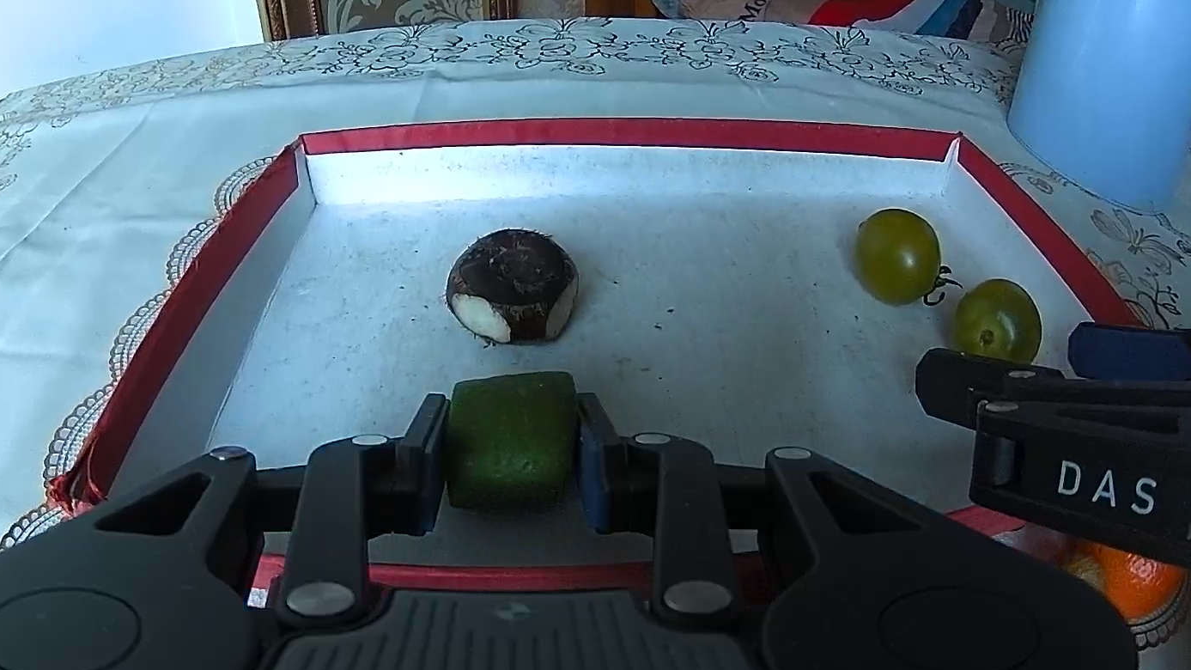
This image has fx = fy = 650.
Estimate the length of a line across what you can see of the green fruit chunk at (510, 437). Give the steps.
True span ~ 3.1 cm
Endpoints: (510, 375), (510, 512)
Apparent span = 512 - 375 = 137 px
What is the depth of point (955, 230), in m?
0.246
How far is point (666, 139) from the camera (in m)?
0.266
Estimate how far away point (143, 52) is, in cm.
67.9
